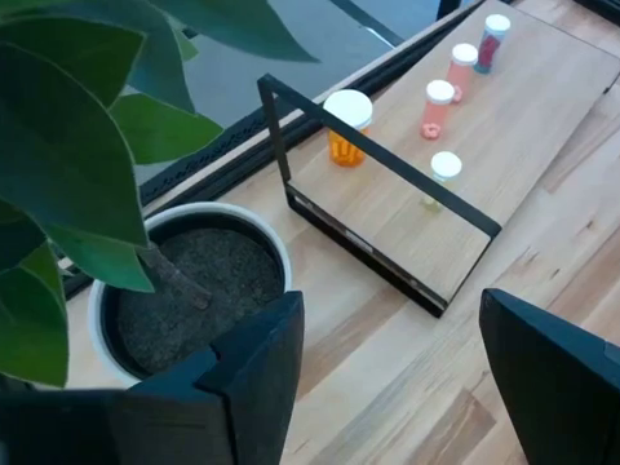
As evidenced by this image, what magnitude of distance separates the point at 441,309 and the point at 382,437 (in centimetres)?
12.4

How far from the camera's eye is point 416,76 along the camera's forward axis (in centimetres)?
48.7

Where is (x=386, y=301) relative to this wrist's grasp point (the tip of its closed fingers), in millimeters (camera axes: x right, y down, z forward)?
(55, 49, 303)

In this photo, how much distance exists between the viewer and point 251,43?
6.2 cm

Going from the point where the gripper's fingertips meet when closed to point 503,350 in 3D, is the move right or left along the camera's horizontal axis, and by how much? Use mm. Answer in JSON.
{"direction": "right", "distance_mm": 21}

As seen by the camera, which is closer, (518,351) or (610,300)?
(518,351)

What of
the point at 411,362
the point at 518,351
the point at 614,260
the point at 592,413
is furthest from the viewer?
the point at 614,260

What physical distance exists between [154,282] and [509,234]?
0.350 metres

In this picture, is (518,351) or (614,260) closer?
(518,351)

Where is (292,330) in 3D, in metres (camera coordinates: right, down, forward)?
(-0.003, 0.021, 0.090)

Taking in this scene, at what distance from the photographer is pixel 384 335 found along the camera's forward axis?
0.396 meters

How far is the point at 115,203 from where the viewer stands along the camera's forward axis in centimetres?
6.6

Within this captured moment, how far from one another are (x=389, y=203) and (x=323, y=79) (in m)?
1.435

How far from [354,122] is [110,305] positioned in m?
0.243

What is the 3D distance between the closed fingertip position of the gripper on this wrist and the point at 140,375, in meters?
0.220

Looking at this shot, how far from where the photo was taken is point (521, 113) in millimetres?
453

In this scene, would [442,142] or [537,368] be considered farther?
[442,142]

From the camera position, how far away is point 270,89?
1.024 ft

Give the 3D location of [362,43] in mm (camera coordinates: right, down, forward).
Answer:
(230, -821, 1803)

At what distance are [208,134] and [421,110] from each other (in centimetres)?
39.8

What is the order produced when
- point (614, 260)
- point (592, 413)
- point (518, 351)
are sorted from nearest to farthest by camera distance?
1. point (592, 413)
2. point (518, 351)
3. point (614, 260)

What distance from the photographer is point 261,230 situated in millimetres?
308

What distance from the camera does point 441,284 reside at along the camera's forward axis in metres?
0.367

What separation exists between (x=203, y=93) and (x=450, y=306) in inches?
62.09

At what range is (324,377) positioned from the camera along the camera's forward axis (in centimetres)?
38.3

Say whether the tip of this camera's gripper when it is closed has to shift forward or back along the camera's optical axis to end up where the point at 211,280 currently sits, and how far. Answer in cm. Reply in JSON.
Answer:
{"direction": "forward", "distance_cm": 20.3}

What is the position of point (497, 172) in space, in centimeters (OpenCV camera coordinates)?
(19.7, -6.3, 41.9)
